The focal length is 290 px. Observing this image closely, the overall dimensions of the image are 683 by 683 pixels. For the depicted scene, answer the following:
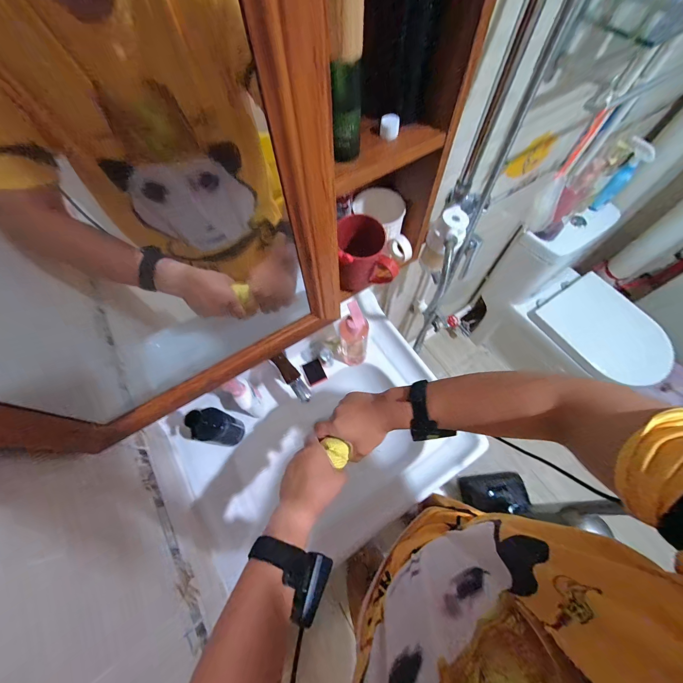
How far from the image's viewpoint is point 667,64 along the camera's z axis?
65.4 cm

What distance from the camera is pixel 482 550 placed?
334mm

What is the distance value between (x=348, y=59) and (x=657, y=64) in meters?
0.909

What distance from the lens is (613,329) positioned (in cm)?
128.6

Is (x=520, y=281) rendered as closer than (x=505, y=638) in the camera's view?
No

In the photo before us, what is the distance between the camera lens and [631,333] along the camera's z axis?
1222 mm

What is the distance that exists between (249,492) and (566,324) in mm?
1629

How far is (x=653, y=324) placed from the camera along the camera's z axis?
3.665ft

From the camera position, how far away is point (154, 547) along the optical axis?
1.484 feet

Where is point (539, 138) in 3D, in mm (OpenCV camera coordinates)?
(465, -476, 679)

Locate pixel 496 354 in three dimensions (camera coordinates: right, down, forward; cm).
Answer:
(84.1, 7.0, 157.0)

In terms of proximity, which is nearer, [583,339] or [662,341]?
[662,341]

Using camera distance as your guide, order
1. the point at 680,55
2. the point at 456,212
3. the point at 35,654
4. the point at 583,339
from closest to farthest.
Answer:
the point at 35,654, the point at 456,212, the point at 680,55, the point at 583,339

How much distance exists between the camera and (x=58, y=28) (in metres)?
0.387

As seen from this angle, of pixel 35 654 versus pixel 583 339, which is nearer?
pixel 35 654

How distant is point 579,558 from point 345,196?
1.478ft

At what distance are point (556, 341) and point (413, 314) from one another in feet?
2.034

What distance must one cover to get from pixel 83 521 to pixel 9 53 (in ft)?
2.031

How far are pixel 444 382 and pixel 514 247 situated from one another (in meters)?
0.977

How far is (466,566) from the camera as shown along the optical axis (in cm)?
33.0

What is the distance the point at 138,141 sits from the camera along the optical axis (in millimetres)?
500

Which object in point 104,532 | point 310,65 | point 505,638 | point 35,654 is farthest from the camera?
point 104,532

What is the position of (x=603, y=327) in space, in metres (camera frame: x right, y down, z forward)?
(1.195, -0.063, 1.323)
